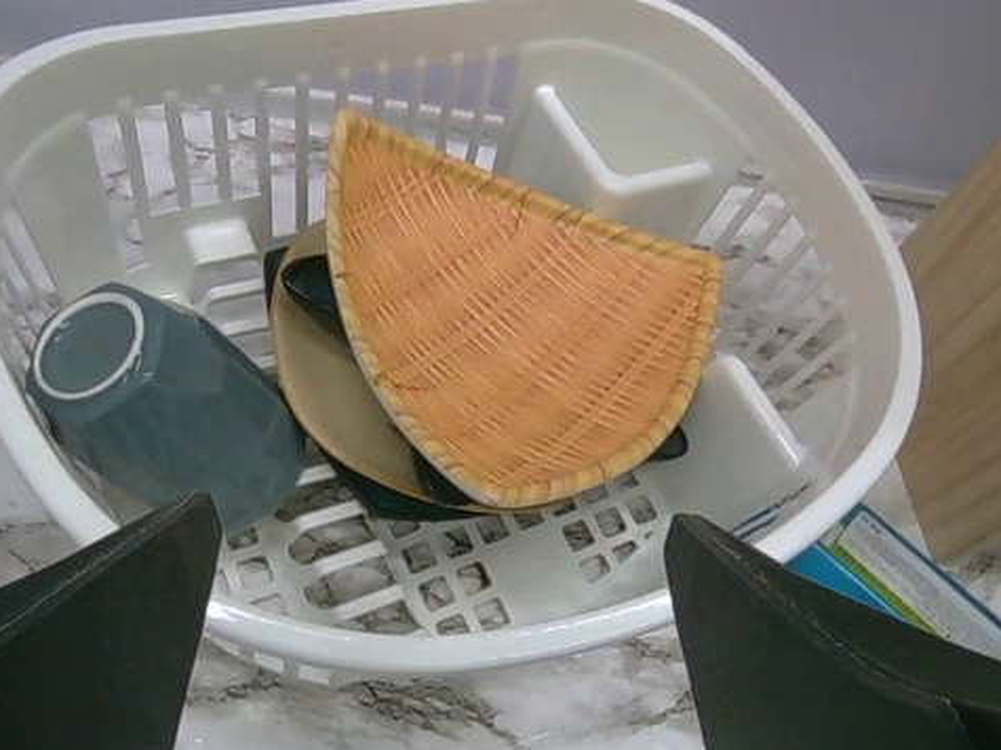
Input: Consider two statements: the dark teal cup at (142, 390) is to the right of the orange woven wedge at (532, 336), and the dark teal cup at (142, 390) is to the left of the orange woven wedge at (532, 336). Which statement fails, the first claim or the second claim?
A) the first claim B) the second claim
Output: A) the first claim
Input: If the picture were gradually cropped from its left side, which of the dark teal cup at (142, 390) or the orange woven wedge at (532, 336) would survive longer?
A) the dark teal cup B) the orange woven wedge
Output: B) the orange woven wedge
